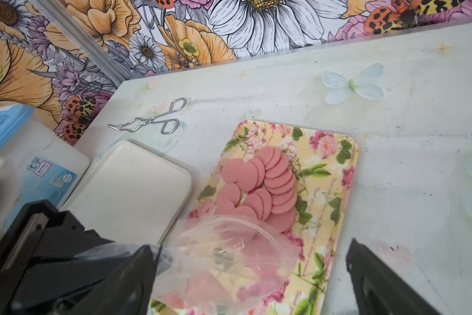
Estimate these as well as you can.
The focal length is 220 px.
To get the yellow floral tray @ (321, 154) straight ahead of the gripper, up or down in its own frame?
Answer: down
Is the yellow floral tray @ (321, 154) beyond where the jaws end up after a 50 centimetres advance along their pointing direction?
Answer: No
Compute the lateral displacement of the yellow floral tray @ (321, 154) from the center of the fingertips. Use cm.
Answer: 10 right
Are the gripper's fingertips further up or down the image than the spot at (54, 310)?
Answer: Up
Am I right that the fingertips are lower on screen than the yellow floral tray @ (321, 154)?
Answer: Yes
